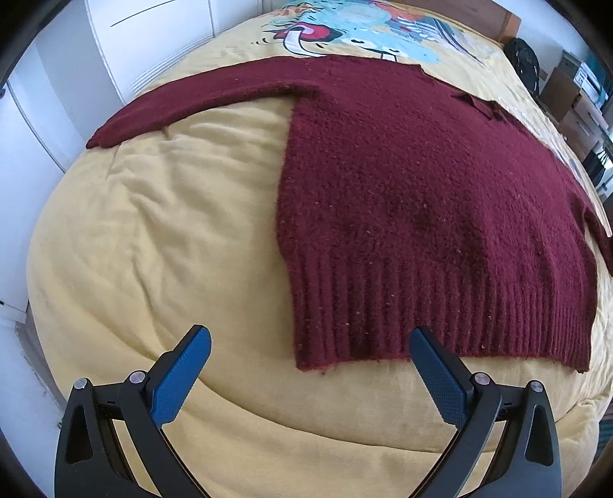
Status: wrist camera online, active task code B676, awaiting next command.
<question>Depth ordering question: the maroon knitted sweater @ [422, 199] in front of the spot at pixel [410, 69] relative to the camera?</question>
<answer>yep</answer>
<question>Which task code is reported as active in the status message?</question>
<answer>B676</answer>
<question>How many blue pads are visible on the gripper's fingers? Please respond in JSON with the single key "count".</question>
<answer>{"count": 2}</answer>
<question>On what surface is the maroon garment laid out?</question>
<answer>A bed with a yellow sheet</answer>
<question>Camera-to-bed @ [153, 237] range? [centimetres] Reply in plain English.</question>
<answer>The depth at the bed @ [153, 237] is 18.4 cm.</answer>
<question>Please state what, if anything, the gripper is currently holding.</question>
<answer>The gripper is not holding anything.</answer>
